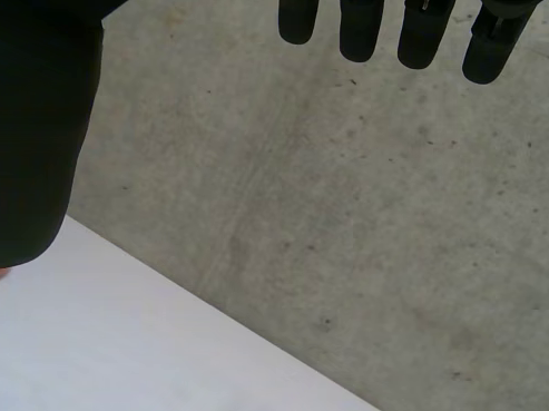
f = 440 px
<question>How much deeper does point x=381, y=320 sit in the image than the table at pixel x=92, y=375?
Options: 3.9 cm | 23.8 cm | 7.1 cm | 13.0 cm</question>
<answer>23.8 cm</answer>
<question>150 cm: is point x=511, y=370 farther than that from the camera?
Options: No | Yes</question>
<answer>No</answer>
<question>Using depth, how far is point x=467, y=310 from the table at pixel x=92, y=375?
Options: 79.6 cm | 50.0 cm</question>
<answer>50.0 cm</answer>
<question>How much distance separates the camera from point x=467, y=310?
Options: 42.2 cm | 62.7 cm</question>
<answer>62.7 cm</answer>
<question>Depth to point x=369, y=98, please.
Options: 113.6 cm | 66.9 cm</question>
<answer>66.9 cm</answer>
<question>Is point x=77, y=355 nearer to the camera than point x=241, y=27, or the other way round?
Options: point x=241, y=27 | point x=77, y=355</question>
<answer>point x=77, y=355</answer>
